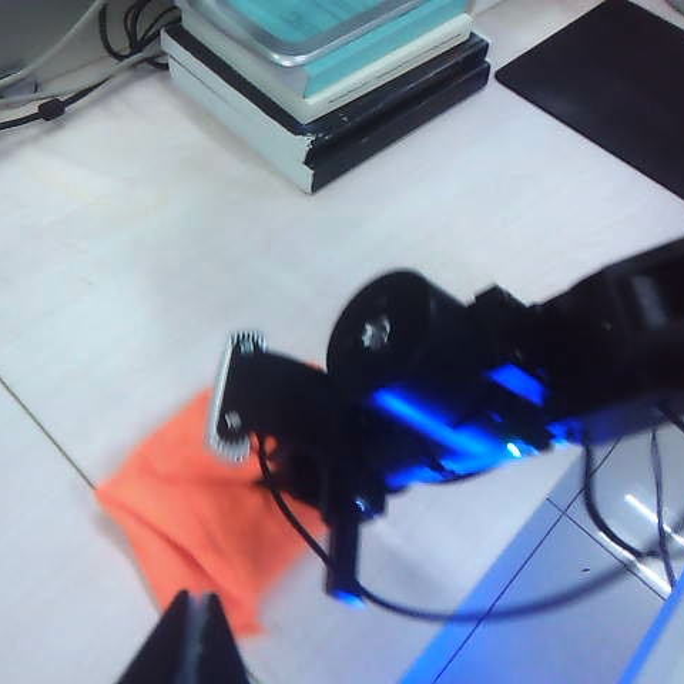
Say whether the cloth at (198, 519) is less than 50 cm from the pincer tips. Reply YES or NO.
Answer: YES
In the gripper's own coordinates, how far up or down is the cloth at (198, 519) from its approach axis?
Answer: 23.0 cm down
